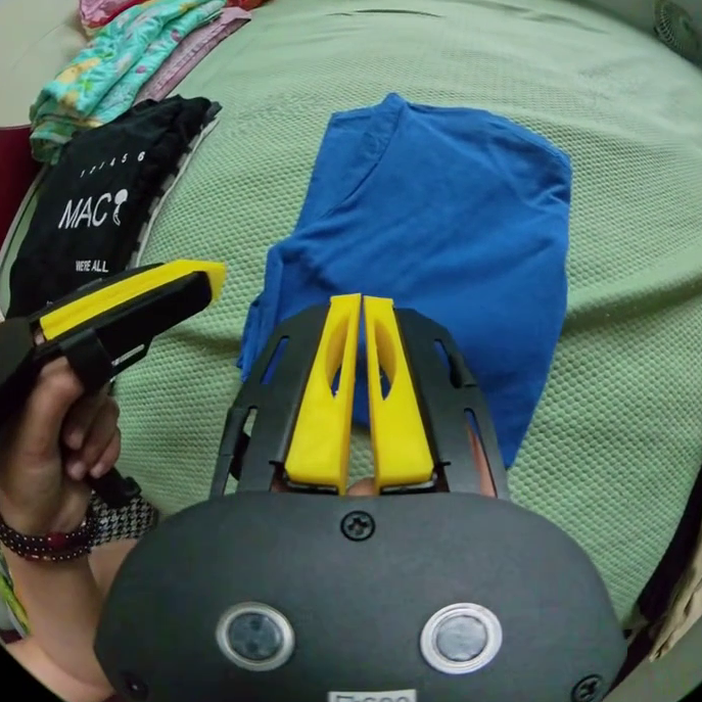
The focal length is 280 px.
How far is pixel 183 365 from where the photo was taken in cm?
24.8

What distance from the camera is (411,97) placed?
0.235 meters

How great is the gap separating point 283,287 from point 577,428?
253 millimetres

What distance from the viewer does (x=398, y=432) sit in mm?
73

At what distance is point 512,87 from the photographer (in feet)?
0.713

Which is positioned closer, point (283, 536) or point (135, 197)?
point (283, 536)

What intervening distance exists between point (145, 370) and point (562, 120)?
1.775 ft

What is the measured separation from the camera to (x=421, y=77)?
0.242 meters

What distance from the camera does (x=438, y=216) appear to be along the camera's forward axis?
0.671ft

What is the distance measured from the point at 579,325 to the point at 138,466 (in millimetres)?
451

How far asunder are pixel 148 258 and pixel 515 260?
0.372 meters

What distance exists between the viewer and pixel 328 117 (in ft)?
0.822

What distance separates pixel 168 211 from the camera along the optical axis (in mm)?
273

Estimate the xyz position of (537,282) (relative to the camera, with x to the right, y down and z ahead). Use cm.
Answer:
(13.5, -4.6, 17.4)

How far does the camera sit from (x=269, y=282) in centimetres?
20.6

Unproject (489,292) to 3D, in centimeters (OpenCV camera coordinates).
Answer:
(10.0, -4.0, 18.7)

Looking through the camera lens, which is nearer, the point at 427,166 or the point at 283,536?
the point at 283,536

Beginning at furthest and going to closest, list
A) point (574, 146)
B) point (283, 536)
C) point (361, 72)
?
point (361, 72)
point (574, 146)
point (283, 536)

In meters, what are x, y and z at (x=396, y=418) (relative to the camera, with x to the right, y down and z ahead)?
(0.012, 0.018, 0.076)

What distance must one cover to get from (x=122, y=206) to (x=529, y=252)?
39.8 cm

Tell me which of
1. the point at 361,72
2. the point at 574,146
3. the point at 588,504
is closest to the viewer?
the point at 588,504

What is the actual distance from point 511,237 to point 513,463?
17.4 centimetres

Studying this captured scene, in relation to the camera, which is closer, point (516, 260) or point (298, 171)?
point (516, 260)
